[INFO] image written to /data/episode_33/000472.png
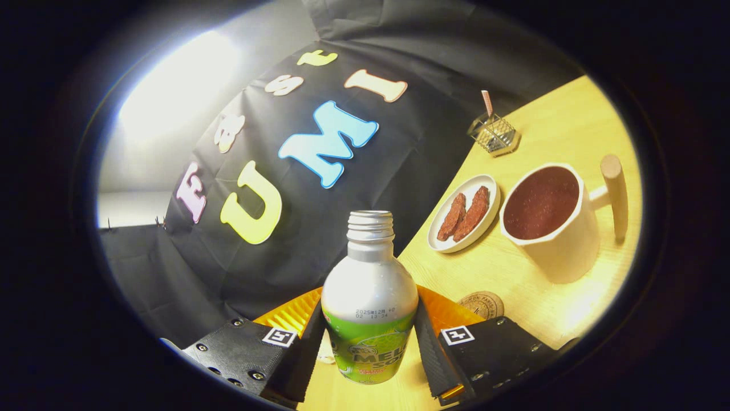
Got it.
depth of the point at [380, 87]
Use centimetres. 61.0
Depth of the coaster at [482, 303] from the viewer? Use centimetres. 16.1
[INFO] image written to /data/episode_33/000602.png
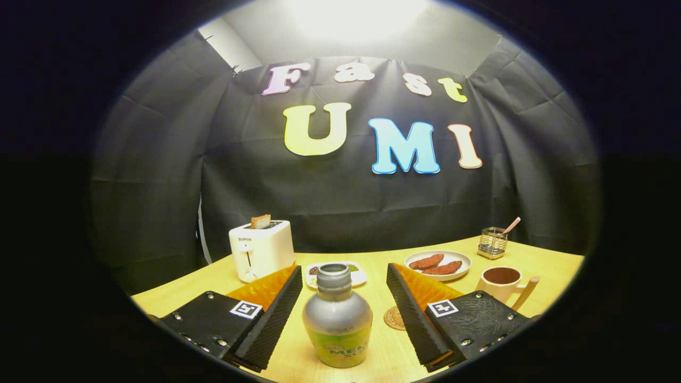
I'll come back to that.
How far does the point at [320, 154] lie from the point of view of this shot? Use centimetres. 64.0
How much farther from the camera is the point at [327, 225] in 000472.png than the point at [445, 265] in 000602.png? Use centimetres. 24.4
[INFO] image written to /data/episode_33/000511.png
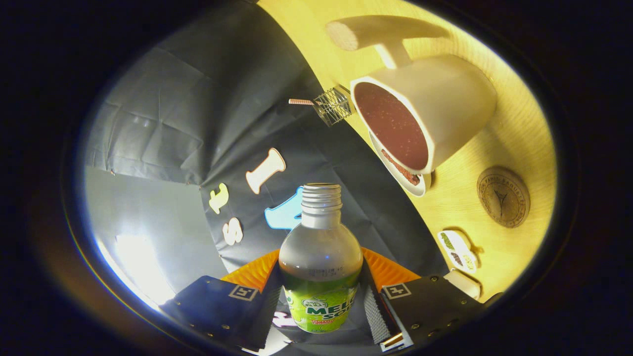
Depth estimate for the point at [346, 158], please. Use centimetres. 63.0
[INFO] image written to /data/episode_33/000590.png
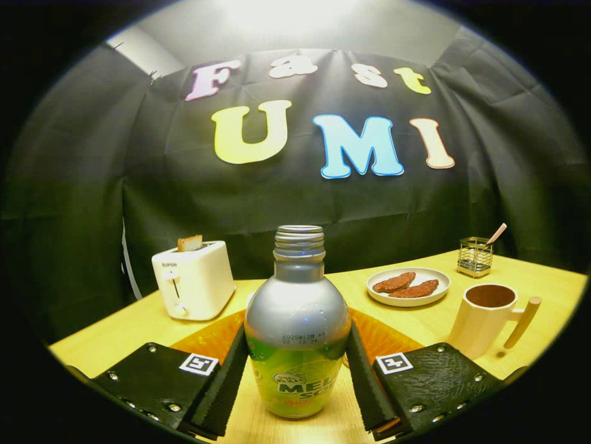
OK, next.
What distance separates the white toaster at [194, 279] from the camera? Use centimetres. 29.5
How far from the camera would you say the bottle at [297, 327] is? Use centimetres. 8.6
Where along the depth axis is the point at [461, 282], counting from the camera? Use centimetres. 31.7
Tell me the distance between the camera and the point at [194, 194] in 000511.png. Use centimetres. 114.8
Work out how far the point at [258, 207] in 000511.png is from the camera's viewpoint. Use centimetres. 78.4
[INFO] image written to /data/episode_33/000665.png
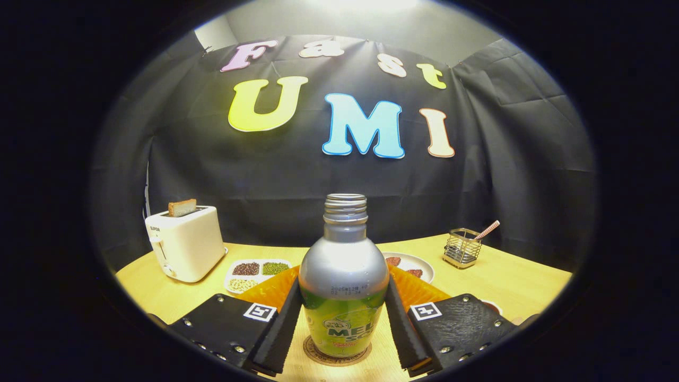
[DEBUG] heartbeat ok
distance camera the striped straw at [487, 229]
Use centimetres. 26.8
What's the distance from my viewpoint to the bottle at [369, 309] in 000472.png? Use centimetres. 8.8
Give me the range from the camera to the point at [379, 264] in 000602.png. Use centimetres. 45.1
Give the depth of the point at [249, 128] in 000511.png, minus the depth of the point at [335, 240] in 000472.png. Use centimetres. 28.2
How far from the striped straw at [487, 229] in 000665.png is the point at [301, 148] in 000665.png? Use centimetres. 57.0
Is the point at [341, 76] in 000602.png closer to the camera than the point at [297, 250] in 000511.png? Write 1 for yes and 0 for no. 0
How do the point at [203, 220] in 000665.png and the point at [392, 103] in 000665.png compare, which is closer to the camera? point at [203, 220] in 000665.png
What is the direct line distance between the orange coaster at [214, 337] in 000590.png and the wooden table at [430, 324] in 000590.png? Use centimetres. 29.0
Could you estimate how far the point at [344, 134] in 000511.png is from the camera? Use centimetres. 65.7
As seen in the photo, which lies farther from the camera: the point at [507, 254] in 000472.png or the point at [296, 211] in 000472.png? point at [296, 211] in 000472.png
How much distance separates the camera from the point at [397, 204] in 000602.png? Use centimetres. 65.1
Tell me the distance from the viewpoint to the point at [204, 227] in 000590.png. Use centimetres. 62.7
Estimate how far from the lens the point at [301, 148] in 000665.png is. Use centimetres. 52.5
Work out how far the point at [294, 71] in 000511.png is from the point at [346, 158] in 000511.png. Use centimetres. 58.9
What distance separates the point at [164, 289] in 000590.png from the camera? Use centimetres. 28.1
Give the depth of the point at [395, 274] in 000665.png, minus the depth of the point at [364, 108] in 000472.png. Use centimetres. -48.6
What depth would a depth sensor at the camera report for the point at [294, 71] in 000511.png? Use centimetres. 62.0
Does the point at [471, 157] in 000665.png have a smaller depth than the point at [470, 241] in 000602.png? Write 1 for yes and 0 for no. 0
